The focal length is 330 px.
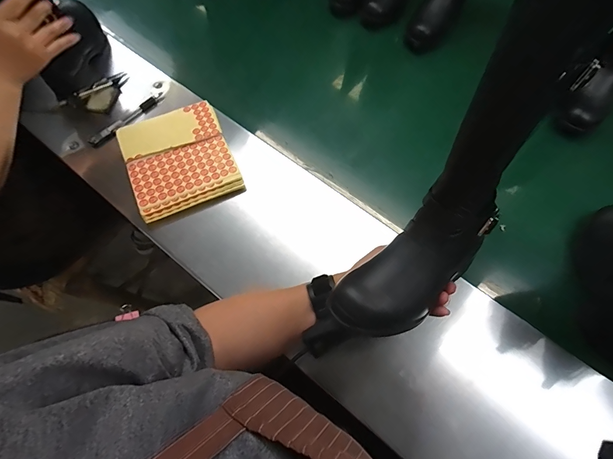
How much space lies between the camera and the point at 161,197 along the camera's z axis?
1.705 ft

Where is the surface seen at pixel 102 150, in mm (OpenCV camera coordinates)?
(-412, -162, 696)

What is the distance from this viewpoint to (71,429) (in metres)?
0.197

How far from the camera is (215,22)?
36.58 inches

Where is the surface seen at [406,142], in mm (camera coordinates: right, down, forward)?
(185, -160, 585)

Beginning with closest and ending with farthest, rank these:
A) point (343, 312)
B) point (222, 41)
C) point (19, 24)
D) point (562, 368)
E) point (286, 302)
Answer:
1. point (343, 312)
2. point (286, 302)
3. point (19, 24)
4. point (562, 368)
5. point (222, 41)

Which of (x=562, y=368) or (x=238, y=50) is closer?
(x=562, y=368)

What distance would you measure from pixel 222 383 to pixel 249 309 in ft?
0.417

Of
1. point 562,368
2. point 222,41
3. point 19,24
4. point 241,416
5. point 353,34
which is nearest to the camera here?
point 241,416

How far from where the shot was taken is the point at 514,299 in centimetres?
63.1

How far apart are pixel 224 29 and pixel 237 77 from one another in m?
0.136

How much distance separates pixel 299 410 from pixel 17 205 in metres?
0.676

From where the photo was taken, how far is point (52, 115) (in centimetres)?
63.8

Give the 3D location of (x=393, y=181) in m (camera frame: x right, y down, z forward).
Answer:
(0.156, -0.086, 0.571)

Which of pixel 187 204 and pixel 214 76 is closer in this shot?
pixel 187 204

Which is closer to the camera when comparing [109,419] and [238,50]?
[109,419]

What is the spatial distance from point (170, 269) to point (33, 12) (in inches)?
29.83

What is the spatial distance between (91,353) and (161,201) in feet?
1.018

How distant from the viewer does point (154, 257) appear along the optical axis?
1112 millimetres

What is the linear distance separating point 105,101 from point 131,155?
0.612ft

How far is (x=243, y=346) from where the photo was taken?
1.297 feet

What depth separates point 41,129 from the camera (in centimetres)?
64.1

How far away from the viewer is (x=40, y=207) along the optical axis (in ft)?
2.178
